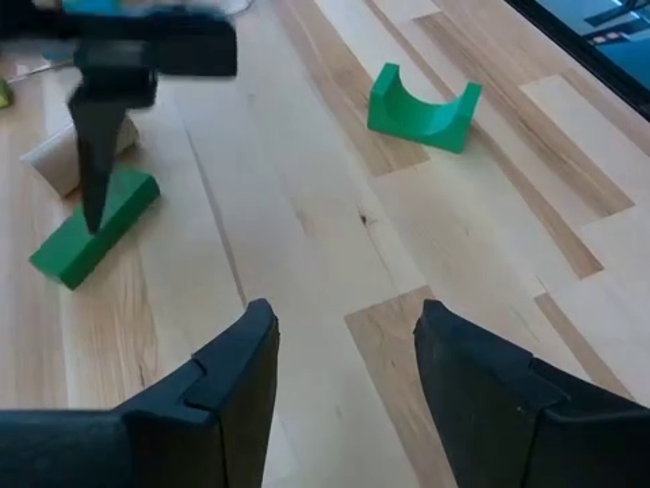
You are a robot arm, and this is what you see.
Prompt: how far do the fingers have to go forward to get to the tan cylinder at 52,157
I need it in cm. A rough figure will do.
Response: 15

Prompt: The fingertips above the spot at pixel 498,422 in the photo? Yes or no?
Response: Yes.

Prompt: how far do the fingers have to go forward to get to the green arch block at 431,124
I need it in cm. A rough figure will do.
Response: 18

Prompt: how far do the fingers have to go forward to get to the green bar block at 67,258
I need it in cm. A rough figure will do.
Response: 11

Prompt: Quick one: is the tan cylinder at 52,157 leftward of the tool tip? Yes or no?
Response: Yes.

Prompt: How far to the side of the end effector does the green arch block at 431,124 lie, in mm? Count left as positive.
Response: -66

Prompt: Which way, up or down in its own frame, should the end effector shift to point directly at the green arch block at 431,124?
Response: up

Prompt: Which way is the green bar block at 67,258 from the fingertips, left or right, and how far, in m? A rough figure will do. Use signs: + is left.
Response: 0.13

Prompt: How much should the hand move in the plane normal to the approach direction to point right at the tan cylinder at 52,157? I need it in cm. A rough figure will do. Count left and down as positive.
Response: 15, -2

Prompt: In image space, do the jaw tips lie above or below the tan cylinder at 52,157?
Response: Below.

